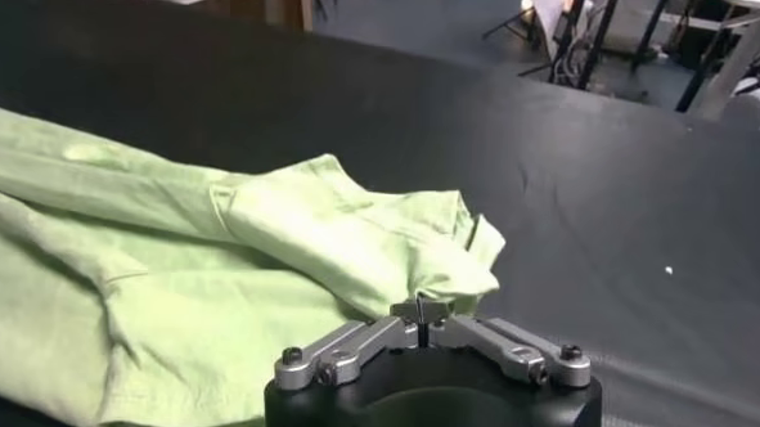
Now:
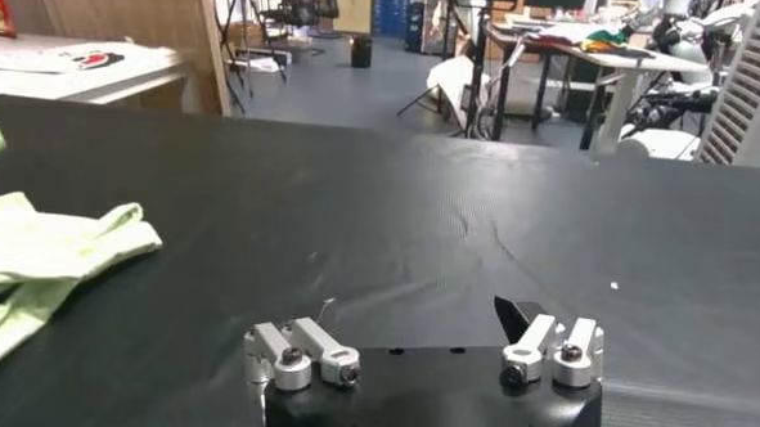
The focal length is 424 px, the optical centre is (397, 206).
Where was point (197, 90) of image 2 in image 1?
out of view
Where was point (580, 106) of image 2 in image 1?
[696, 47]
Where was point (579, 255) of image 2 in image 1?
[640, 232]
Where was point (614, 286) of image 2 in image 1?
[668, 270]
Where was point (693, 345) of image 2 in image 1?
[741, 350]
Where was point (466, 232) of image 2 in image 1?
[524, 190]
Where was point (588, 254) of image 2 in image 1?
[650, 233]
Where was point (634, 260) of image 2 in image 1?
[701, 248]
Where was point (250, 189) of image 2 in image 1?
[317, 114]
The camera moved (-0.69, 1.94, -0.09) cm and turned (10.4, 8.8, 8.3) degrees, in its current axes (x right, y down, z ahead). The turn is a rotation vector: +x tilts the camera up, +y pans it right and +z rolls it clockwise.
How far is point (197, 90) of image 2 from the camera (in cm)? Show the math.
Same point in image 1: out of view, so can't triangulate
Estimated depth ≈ 123.4 cm
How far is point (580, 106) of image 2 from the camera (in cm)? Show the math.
Same point in image 1: (696, 47)
Lens distortion: small
Corrected for the turn = (696, 47) rotated by (-10.4, -8.8, -8.3) degrees = (578, 108)
Disparity in x = 578 - 580 = -2 px, too small to triangulate
Estimated depth ≈ 370.2 cm
